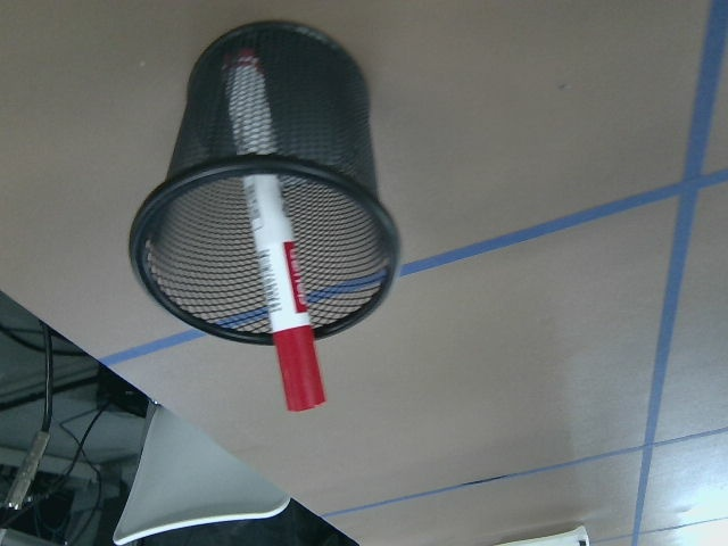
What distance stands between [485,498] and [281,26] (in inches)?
23.84

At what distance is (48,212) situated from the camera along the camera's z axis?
263 millimetres

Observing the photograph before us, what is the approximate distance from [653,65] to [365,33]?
0.121 metres

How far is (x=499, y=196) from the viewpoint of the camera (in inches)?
11.21

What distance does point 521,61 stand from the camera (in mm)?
225

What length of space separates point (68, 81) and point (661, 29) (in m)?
0.233

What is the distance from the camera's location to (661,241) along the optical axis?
0.325m

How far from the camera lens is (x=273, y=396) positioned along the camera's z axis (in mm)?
431

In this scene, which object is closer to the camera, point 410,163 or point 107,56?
point 107,56

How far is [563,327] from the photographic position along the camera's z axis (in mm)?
391

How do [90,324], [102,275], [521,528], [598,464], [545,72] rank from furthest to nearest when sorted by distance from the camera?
[521,528]
[598,464]
[90,324]
[102,275]
[545,72]

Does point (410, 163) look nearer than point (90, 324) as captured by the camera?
Yes

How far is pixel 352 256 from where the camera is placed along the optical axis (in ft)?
0.724

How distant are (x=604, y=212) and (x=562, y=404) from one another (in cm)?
24.3

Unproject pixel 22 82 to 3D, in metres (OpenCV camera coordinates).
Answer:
(-0.150, -0.073, 0.211)

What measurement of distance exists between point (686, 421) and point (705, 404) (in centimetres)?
4.0

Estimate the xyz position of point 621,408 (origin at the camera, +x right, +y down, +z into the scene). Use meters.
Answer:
(0.192, 0.125, 0.510)

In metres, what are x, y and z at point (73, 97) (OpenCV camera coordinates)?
(-0.134, -0.069, 0.218)

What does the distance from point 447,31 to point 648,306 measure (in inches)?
9.87

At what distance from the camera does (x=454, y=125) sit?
0.248 m

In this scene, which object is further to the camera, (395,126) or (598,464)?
(598,464)

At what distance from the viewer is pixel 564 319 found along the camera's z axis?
15.07 inches

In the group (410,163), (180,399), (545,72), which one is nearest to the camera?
(545,72)
